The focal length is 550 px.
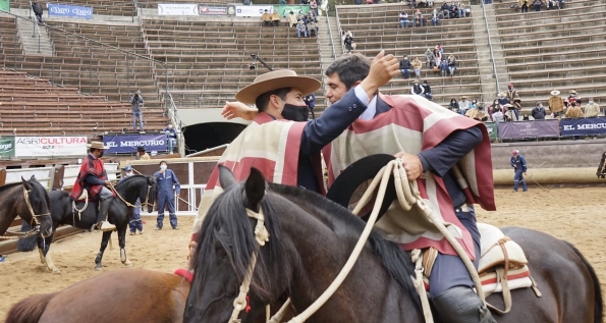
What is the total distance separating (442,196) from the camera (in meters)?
2.52

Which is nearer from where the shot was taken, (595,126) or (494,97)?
(595,126)

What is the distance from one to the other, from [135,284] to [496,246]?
1890 mm

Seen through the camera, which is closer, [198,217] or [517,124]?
[198,217]

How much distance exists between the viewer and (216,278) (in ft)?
5.70

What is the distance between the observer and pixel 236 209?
69.4 inches

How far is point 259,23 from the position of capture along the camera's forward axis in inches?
1239

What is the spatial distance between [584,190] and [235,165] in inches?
686

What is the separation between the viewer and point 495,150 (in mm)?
20061

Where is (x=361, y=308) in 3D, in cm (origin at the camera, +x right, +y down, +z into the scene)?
(22, 56, 210)

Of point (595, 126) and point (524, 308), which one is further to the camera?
point (595, 126)

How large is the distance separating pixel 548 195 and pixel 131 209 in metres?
12.5

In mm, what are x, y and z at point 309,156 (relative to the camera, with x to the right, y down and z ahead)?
(30, -25, 2616)

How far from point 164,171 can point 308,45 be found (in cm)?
1736

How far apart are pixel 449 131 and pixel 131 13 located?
3262cm

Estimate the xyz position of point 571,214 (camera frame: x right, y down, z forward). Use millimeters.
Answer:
(6284, 1238, 12687)

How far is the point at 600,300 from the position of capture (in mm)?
3477

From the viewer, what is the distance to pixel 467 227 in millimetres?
2665

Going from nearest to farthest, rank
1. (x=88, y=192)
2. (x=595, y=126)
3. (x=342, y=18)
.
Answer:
(x=88, y=192)
(x=595, y=126)
(x=342, y=18)

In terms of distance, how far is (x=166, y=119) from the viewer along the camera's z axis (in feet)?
77.5

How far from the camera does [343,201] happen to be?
2.46 meters

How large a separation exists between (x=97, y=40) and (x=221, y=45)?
631 cm

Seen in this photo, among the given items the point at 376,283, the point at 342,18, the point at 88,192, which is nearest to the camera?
the point at 376,283
